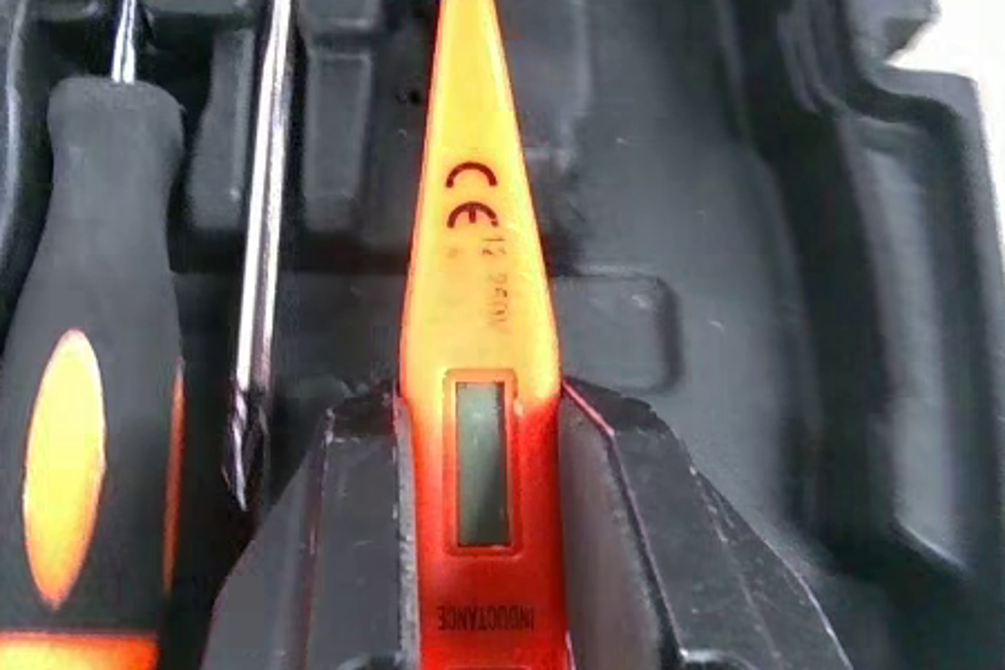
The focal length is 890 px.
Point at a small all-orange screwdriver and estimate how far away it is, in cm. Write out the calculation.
Location: (476, 405)
Endpoints: (402, 360), (558, 356)
Span in pixels = sqrt((558 - 402)**2 + (360 - 356)**2) = 156 px
True span ~ 1.6 cm
Depth = focal length * true span / span in pixels = 890 * 1.6 / 156 = 9.1 cm
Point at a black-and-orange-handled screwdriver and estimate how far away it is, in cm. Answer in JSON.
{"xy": [83, 427], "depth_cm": 10.4}
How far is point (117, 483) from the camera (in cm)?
10.4
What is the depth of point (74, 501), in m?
0.102
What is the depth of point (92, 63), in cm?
12.9
